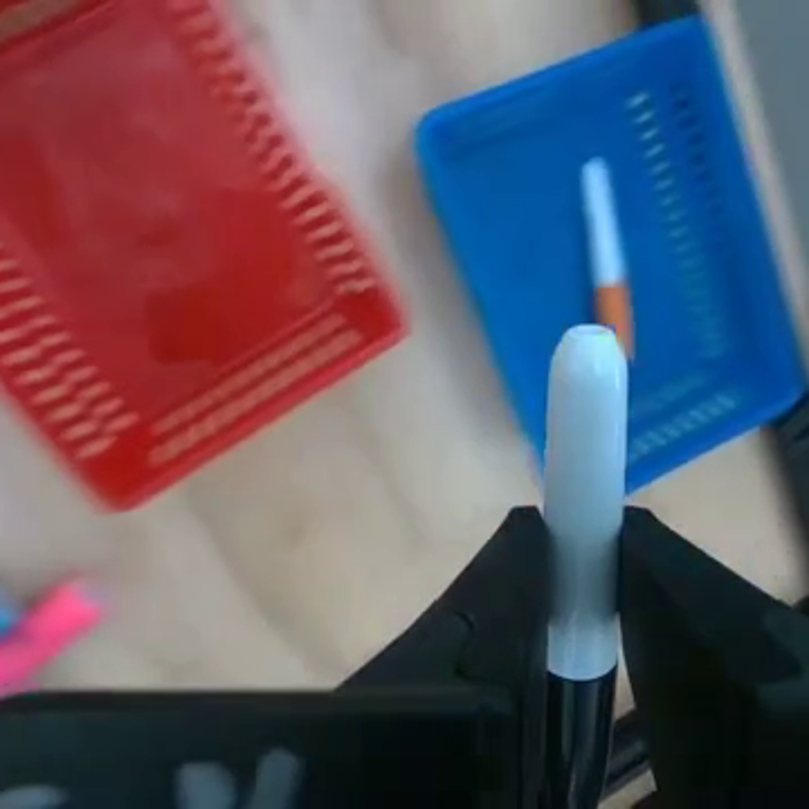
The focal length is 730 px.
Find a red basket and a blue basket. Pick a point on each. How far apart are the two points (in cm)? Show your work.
Red basket: pixel (46, 138), depth ≈ 24.3 cm
Blue basket: pixel (625, 104), depth ≈ 30.1 cm
Gap across the image ≈ 20.8 cm
Depth gap = 30.1 - 24.3 = 5.8 cm
Distance = √(gap across the image² + depth gap²) = √(20.8² + 5.8²) = 21.6 cm
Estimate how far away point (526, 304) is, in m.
0.310
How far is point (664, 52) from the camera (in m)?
0.255
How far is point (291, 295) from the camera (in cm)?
28.0
